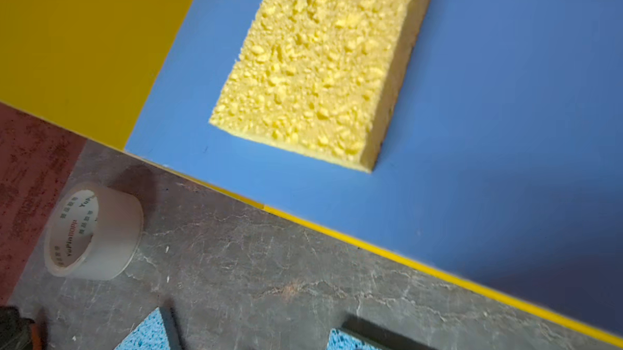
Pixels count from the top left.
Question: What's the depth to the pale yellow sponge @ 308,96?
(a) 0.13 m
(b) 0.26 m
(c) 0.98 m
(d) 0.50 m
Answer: a

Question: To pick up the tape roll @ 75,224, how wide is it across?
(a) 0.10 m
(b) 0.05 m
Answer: a

